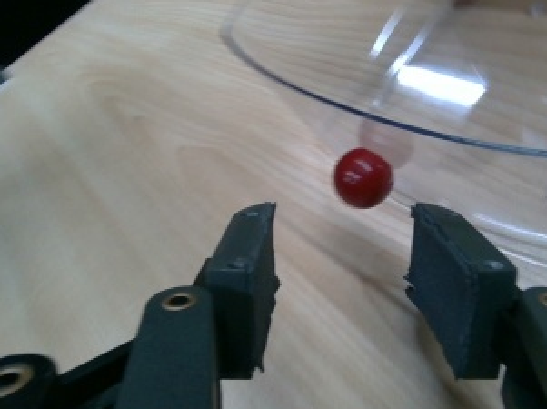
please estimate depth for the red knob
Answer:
Around 10.2 cm
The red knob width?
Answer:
Around 1.6 cm
